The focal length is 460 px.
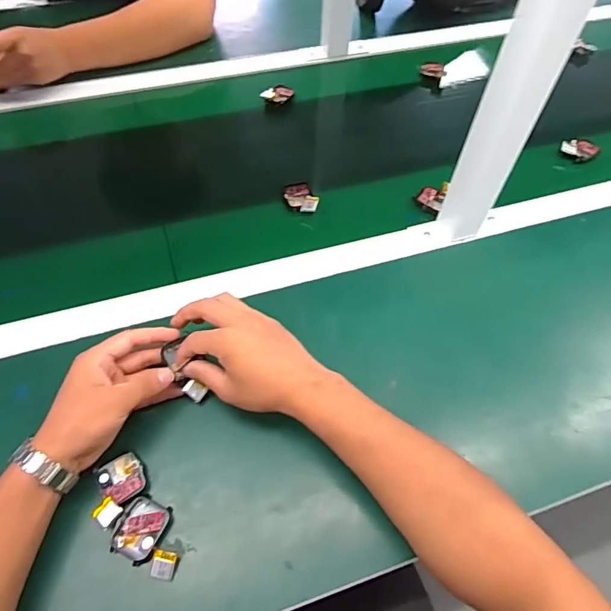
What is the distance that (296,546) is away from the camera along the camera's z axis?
1.263ft

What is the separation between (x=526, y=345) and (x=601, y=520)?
716 mm

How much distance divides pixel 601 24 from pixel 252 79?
32.48 inches

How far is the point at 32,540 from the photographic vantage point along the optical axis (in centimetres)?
35.1

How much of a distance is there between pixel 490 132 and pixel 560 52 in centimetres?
8.6

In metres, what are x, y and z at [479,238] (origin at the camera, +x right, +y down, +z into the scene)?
(0.215, -0.083, 0.572)

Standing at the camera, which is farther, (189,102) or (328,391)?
(189,102)

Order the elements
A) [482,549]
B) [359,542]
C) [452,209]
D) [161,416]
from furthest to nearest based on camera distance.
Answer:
[452,209] > [161,416] > [359,542] > [482,549]

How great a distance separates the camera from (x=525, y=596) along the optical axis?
1.031ft

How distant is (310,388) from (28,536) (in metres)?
0.238

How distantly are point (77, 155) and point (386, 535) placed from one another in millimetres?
924

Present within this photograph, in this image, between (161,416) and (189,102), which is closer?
(161,416)

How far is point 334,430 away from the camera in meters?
0.372

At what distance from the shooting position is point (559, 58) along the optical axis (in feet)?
1.275

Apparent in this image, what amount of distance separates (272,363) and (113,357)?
143 mm

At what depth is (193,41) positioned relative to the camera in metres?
0.805

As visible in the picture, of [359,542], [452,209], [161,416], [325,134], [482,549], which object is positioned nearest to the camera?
[482,549]

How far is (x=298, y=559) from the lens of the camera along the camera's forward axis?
1.244ft

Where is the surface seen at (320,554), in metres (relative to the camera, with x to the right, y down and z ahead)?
(0.013, 0.206, 0.381)

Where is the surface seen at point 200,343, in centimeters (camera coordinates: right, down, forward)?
(-9.1, 3.3, 40.2)

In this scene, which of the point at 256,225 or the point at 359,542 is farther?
the point at 256,225

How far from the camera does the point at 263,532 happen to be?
0.392 m

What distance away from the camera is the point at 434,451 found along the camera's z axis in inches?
14.49
